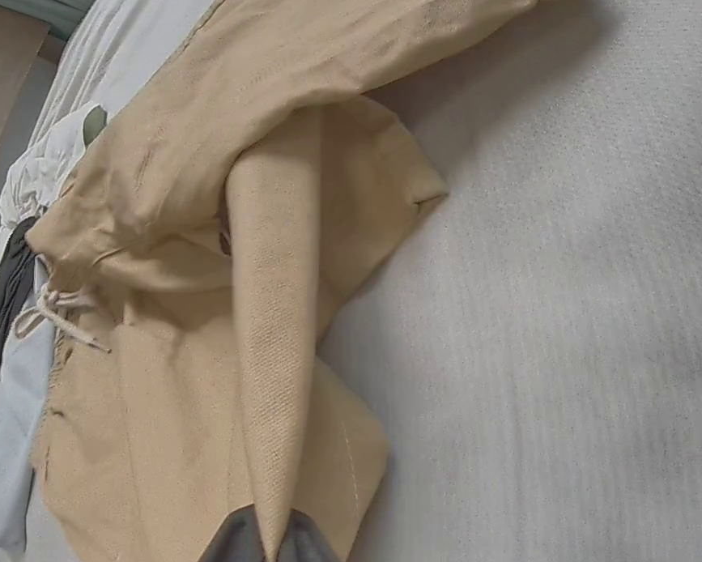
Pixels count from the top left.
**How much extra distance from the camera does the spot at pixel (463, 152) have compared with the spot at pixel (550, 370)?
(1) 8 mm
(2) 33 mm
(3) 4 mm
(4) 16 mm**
(2) 33 mm

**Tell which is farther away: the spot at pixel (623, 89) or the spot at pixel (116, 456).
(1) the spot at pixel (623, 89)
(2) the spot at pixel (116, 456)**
(2) the spot at pixel (116, 456)

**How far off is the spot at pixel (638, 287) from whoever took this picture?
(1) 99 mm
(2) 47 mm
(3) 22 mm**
(1) 99 mm

